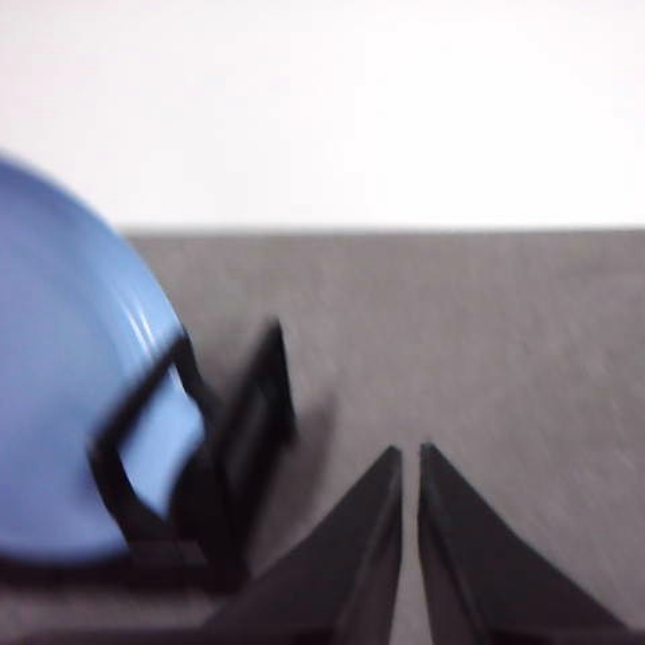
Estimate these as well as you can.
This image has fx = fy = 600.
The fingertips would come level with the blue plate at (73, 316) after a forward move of 8.4 in.
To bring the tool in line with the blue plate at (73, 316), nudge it left.
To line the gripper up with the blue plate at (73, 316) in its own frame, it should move 7.4 in to the left and 1.9 in down.
